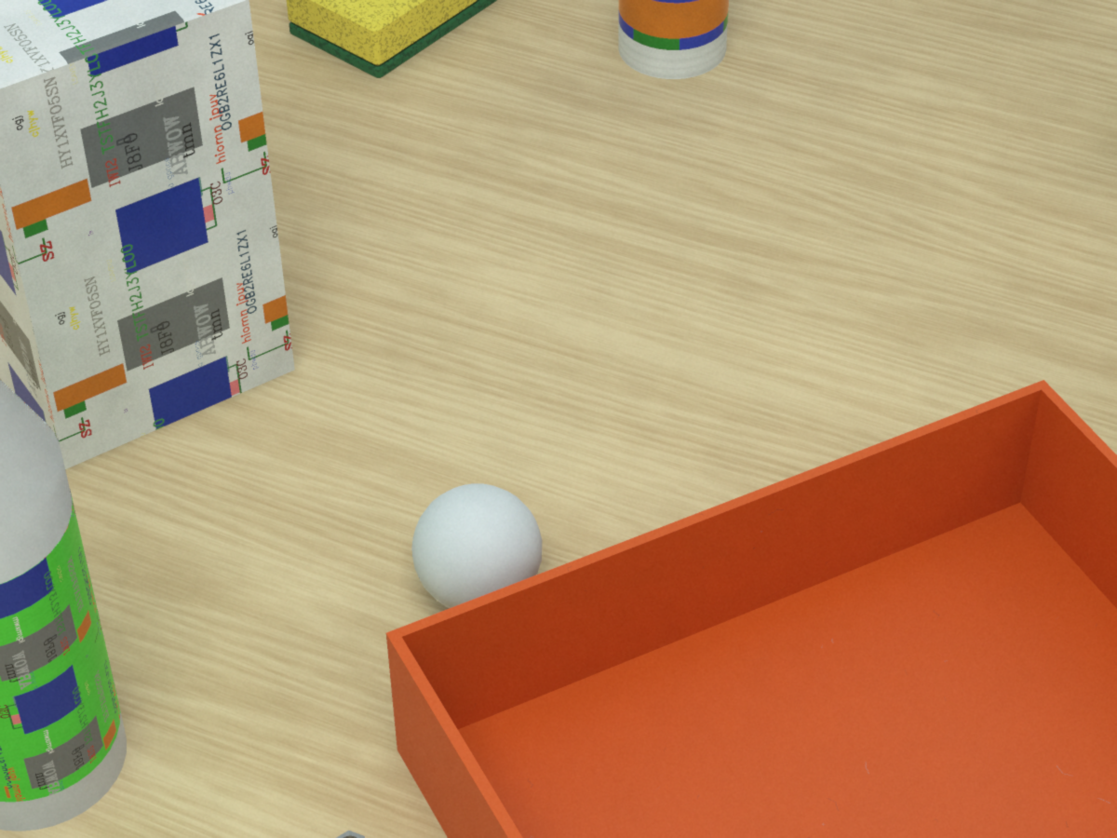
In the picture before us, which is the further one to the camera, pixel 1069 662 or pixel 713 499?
pixel 713 499

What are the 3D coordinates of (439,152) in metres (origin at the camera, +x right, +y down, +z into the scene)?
(-0.049, -0.110, 0.952)

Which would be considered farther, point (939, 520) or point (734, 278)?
point (734, 278)

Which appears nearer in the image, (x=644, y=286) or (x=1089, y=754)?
(x=1089, y=754)

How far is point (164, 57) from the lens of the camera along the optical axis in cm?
73.8

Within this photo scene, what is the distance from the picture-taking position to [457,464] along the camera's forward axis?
822 millimetres

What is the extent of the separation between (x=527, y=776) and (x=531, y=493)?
0.13 m

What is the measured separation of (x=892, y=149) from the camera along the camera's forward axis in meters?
0.95

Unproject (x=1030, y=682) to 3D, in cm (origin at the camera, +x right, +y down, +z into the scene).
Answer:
(15.3, 8.5, 74.4)

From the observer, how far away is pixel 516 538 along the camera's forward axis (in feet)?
2.45

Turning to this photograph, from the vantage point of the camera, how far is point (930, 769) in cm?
71.9

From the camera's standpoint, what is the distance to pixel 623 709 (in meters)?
0.74

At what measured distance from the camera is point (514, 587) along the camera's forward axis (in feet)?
2.31

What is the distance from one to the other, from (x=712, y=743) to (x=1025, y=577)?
129 mm

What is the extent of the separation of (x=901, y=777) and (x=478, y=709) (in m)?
0.13

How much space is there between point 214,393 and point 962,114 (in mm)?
342

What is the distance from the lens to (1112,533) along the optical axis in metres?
0.75
